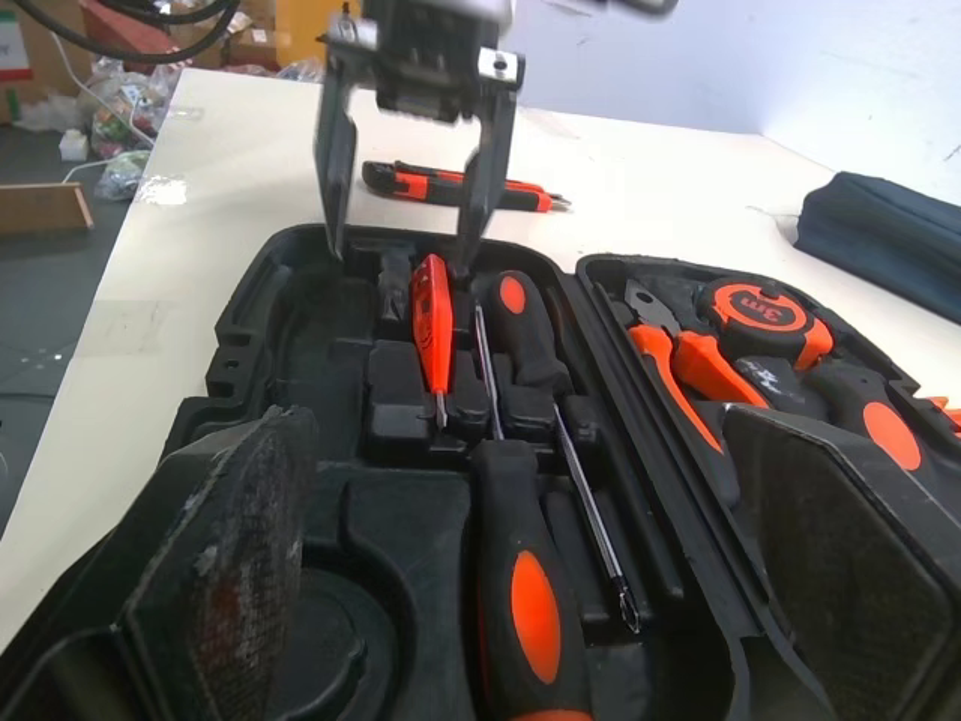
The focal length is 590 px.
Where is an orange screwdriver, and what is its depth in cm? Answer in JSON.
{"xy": [431, 317], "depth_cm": 23.6}
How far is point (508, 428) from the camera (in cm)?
20.3
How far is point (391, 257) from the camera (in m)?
0.279
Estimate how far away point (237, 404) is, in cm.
17.7
